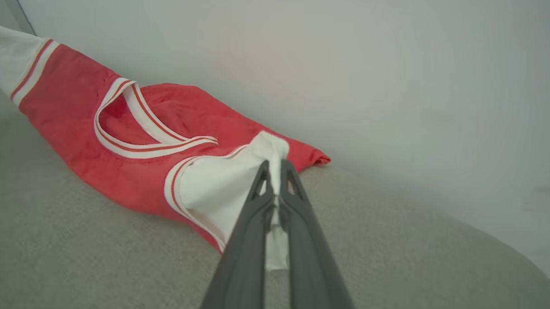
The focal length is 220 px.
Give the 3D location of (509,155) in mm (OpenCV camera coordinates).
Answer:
(389, 1, 349)

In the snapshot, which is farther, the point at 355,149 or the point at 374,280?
the point at 355,149

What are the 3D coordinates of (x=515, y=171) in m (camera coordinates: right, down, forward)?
(0.414, 0.030, 0.362)

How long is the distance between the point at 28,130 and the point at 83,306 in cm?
25.9

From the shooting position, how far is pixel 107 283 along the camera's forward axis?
0.178 m

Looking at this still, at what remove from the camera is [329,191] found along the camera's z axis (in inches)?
11.58

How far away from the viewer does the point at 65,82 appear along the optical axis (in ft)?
0.861

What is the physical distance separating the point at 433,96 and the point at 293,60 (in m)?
0.237

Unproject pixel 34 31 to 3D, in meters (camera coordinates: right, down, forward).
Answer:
(-0.755, -0.388, 0.640)

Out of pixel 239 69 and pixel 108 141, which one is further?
pixel 239 69

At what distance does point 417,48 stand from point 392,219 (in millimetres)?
246

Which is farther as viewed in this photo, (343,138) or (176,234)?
(343,138)

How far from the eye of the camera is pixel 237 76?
1.505 ft

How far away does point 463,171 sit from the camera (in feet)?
1.300

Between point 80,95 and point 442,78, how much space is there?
1.653ft

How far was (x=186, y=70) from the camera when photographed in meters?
0.498

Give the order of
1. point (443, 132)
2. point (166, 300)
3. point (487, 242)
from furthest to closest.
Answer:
point (443, 132), point (487, 242), point (166, 300)

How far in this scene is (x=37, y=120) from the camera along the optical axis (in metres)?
0.254

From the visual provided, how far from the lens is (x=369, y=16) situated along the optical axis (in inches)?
12.33

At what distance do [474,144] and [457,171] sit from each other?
0.062m

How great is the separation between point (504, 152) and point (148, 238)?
0.527m

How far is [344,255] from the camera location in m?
0.233

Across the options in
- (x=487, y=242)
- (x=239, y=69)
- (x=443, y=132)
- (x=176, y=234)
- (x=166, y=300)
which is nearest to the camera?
(x=166, y=300)
